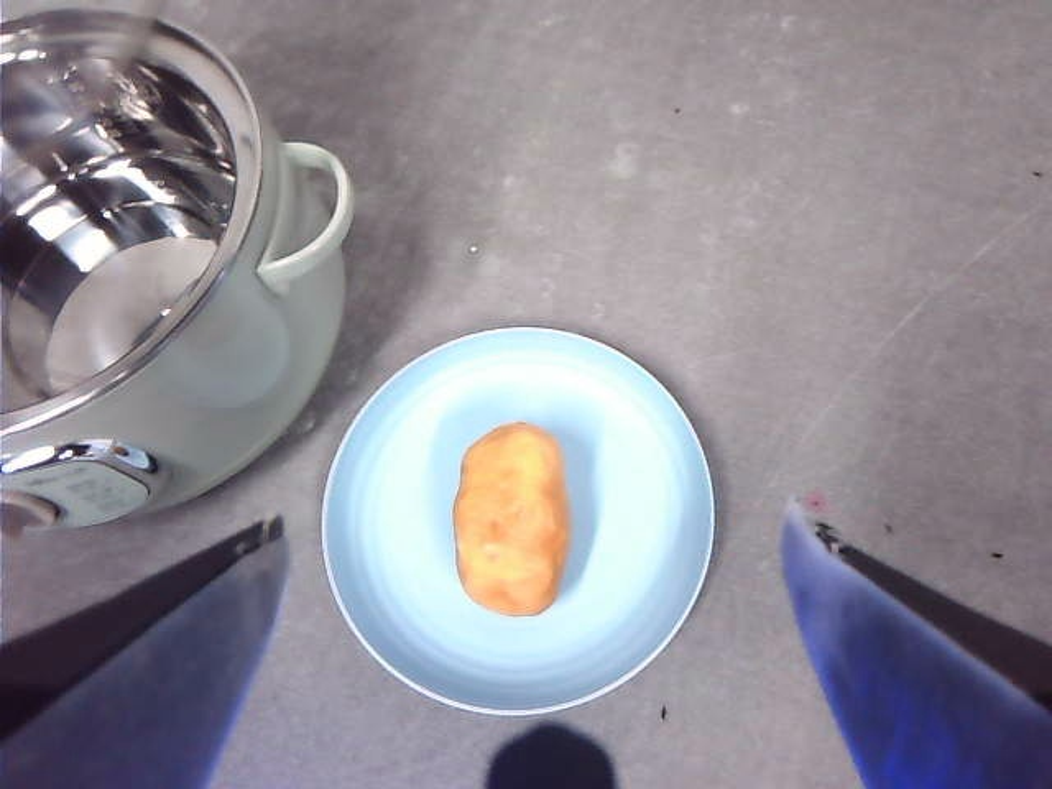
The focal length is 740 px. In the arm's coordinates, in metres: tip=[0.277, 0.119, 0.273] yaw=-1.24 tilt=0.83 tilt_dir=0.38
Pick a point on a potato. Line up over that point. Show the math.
Potato: pixel (513, 516)
Going straight down, the gripper lands at: (561, 675)
Offset right in the image ≈ -0.022 m
Offset up in the image ≈ 0.063 m
Image right, in the arm's axes = (cos(yaw), sin(yaw)) = (cos(-1.24), sin(-1.24)) = (0.325, -0.946)
Image up, in the arm's axes = (-sin(yaw), cos(yaw)) = (0.946, 0.325)
Move = offset right * image right + offset up * image up = -0.022 * (0.325, -0.946) + 0.063 * (0.946, 0.325) = (0.052, 0.041) m
New position = tip + move = (0.277, 0.119) + (0.052, 0.041) = (0.329, 0.160) m
Length of the move = sqrt(0.052^2 + 0.041^2) = 0.066 m
Lined up before the move (within 0.02 m)? 0.066 >= 0.02, so no
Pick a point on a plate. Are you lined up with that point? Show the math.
Plate: pixel (658, 495)
Going straight down, the gripper lands at: (561, 675)
Offset right in the image ≈ 0.052 m
Offset up in the image ≈ 0.089 m
Image right, in the arm's axes = (cos(yaw), sin(yaw)) = (cos(-1.24), sin(-1.24)) = (0.325, -0.946)
Image up, in the arm's axes = (-sin(yaw), cos(yaw)) = (0.946, 0.325)
Move = offset right * image right + offset up * image up = 0.052 * (0.325, -0.946) + 0.089 * (0.946, 0.325) = (0.101, -0.020) m
New position = tip + move = (0.277, 0.119) + (0.101, -0.020) = (0.378, 0.099) m
Length of the move = sqrt(0.101^2 + (-0.020)^2) = 0.103 m
Lined up (within 0.02 m)? 0.103 >= 0.02, so no
